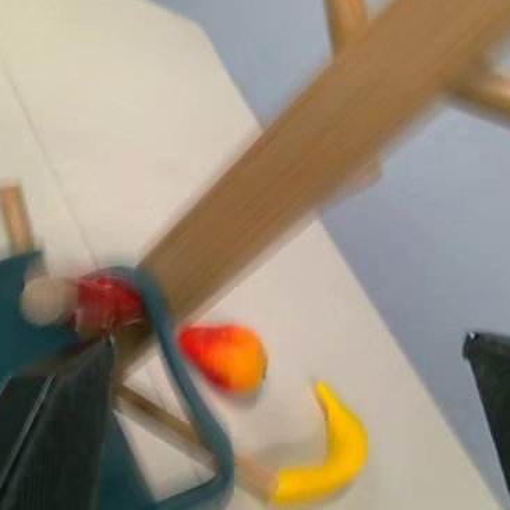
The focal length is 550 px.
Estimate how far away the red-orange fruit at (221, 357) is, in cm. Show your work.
True size ~ 5.1 cm
Endpoints: (202, 376), (251, 331)
Size in pixels = sqrt((251 - 202)**2 + (376 - 331)**2) = 67 px
Distance from the camera = focal length * true size / size in pixels = 550 * 5.1 / 67 = 41.9 cm
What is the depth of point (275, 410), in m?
0.430
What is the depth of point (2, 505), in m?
0.060
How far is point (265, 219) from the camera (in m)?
0.140
